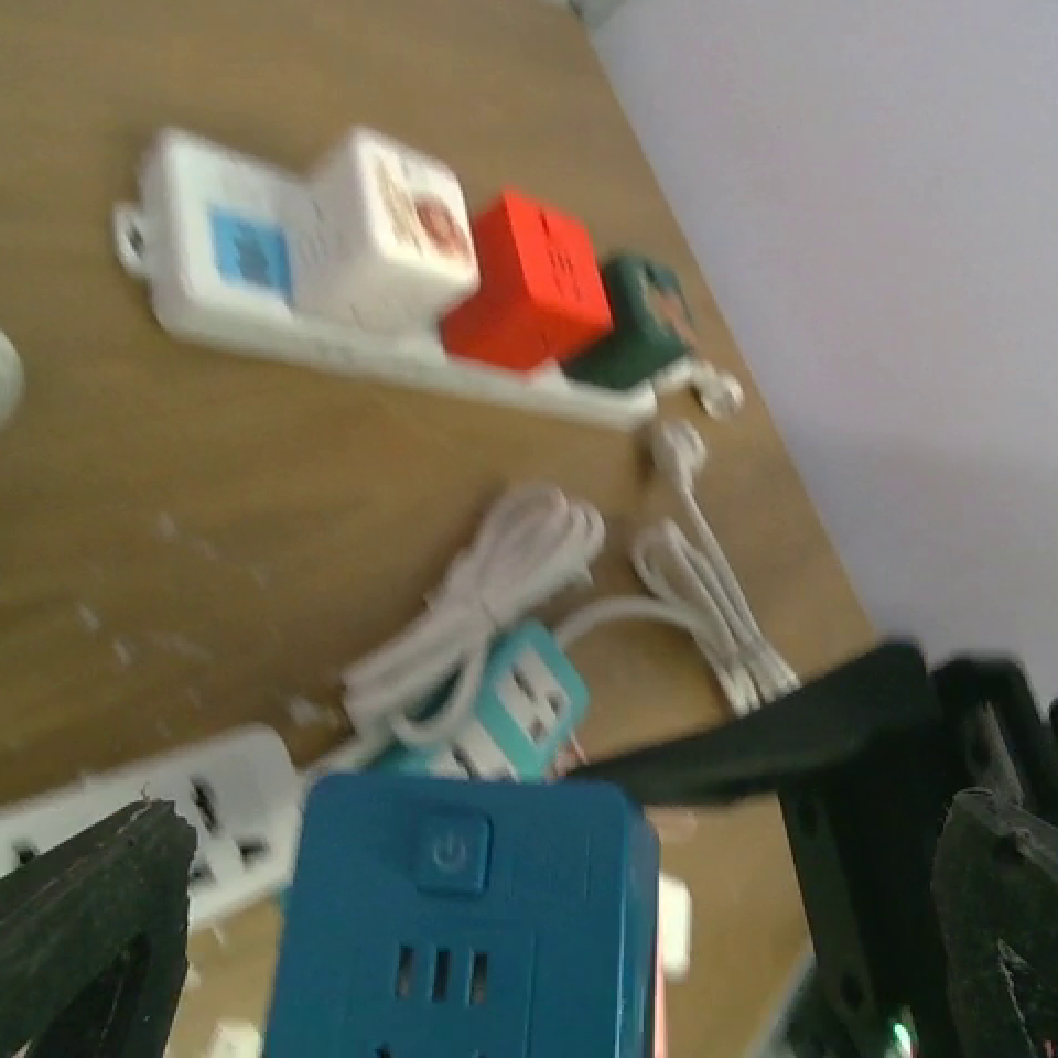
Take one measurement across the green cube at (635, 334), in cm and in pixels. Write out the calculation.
True span ≈ 7.0 cm
Edge pixels: (614, 389), (662, 268)
Span in the image = sqrt((662 - 614)^2 + (389 - 268)^2) = 130 px
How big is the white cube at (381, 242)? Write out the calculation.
True span ≈ 7.8 cm
Edge pixels: (373, 132), (389, 331)
Span in the image = sqrt((389 - 373)^2 + (331 - 132)^2) = 200 px
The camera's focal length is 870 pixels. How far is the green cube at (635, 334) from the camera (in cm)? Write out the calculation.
Depth = focal length * true span / span in the image = 870 * 7.0 / 130 = 46.8 cm
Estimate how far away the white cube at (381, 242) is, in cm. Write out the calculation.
Depth = focal length * true span / span in the image = 870 * 7.8 / 200 = 33.9 cm
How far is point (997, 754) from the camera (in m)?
0.182
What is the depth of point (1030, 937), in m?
0.076
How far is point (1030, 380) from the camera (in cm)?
67.2
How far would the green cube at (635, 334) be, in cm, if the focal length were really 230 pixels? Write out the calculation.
Depth = focal length * true span / span in the image = 230 * 7.0 / 130 = 12.4 cm
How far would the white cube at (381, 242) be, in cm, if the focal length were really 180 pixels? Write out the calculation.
Depth = focal length * true span / span in the image = 180 * 7.8 / 200 = 7.0 cm
